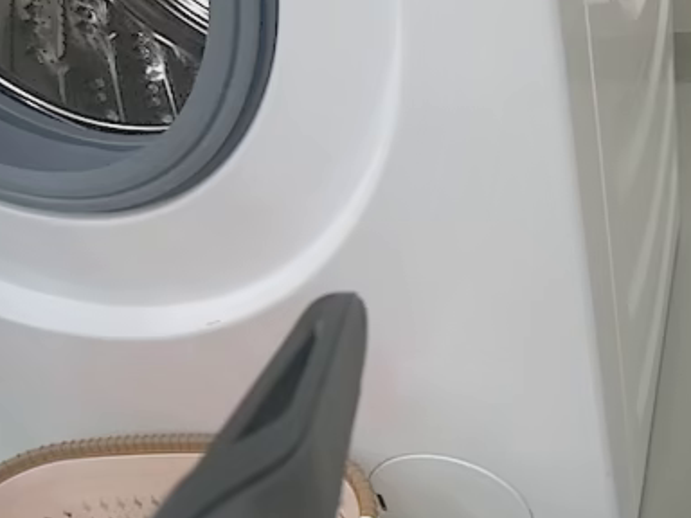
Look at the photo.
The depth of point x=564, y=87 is 33.0 cm.
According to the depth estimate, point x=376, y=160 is 38.9 cm from the camera.
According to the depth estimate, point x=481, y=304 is 41.4 cm from the camera.
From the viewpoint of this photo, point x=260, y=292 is 48.5 cm away.
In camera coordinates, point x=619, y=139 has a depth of 43.5 cm.
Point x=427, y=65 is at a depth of 34.8 cm.
